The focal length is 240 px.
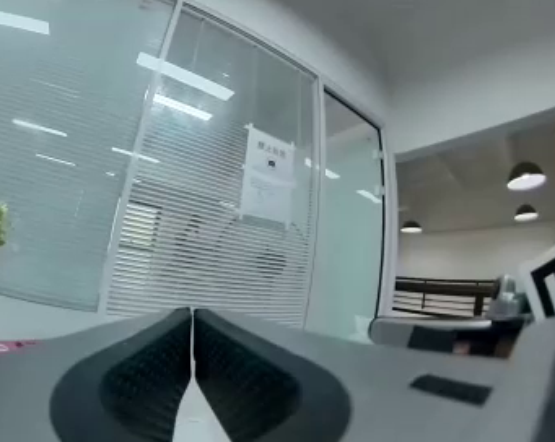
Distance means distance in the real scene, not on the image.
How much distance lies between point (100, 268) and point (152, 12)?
1.304 metres

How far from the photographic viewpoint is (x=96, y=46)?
70.8 centimetres

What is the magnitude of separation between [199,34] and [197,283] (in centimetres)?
129.8

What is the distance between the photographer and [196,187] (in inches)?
40.07

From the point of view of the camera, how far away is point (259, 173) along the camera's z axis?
1.261 metres

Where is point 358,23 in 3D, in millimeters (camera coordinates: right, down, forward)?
(1015, -2019, 2225)

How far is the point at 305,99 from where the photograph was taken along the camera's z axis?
1592mm

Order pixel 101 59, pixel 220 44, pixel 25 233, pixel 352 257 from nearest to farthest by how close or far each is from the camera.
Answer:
pixel 25 233 → pixel 101 59 → pixel 220 44 → pixel 352 257

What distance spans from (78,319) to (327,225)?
145.7 cm

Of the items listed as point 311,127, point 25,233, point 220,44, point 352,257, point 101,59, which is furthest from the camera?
point 352,257

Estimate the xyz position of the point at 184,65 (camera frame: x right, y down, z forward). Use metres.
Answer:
(-0.414, -0.770, 0.999)

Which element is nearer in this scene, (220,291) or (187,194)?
(187,194)

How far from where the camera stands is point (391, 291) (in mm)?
2149

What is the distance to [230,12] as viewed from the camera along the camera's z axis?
1.239 m

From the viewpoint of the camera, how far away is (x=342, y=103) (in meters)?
1.975

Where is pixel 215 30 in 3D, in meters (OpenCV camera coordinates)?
(-0.285, -1.103, 1.141)

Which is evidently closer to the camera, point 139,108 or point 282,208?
point 139,108

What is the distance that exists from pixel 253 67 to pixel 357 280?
164.4cm

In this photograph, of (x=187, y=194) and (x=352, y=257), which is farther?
(x=352, y=257)

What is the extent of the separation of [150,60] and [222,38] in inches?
20.04

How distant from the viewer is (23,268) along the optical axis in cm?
54.9

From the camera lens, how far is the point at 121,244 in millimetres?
797

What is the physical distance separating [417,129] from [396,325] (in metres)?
2.644
